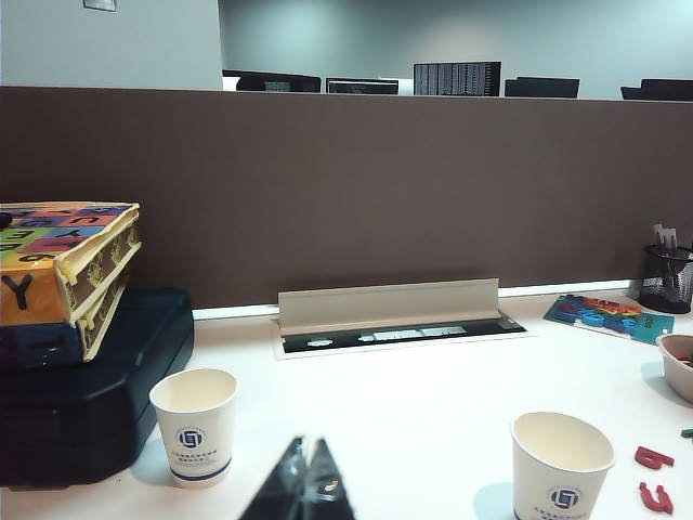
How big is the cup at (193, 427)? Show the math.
Physical span ≈ 10.1 cm
Opposite edges: (193, 369), (193, 486)
Span in the image = 486 − 369 = 117 px
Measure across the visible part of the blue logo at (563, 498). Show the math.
Physical span ≈ 1.9 cm
Opposite edges: (551, 498), (578, 498)
Span in the image = 578 − 551 = 27 px
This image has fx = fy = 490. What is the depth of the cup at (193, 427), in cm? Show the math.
Distance = focal length × physical span ÷ span in the image = 490 × 10.1 ÷ 117 = 42.3 cm
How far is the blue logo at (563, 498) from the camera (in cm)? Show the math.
Distance = focal length × physical span ÷ span in the image = 490 × 1.9 ÷ 27 = 34.5 cm
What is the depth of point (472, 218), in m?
0.813
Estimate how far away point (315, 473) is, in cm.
45.3
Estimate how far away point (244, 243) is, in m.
0.744
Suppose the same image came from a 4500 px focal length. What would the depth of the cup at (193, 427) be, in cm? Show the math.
Distance = focal length × physical span ÷ span in the image = 4500 × 10.1 ÷ 117 = 388.5 cm
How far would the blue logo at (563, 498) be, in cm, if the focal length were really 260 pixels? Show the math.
Distance = focal length × physical span ÷ span in the image = 260 × 1.9 ÷ 27 = 18.3 cm
